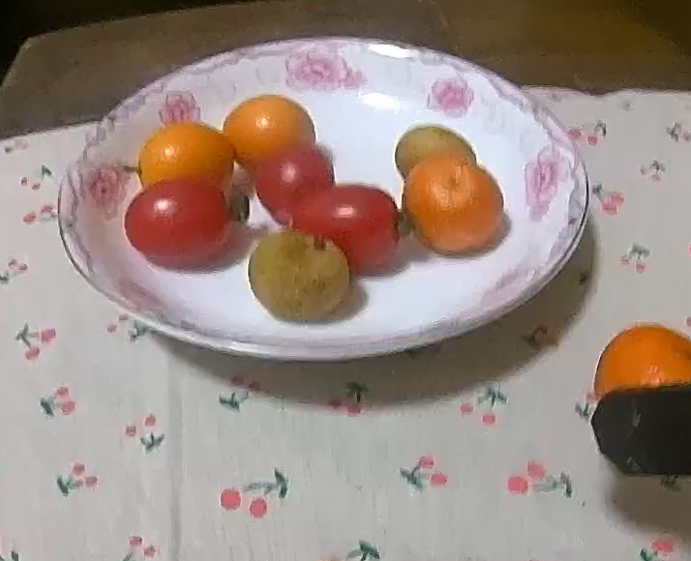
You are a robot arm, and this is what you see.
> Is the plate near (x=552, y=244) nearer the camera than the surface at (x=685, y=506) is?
no
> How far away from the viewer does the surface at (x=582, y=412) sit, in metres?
About 0.216 m.
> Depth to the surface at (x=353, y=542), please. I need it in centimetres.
18.5 cm from the camera.
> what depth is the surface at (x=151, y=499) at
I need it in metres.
0.194 m from the camera.
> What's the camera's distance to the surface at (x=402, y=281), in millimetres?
246 mm.
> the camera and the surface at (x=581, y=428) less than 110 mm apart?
no
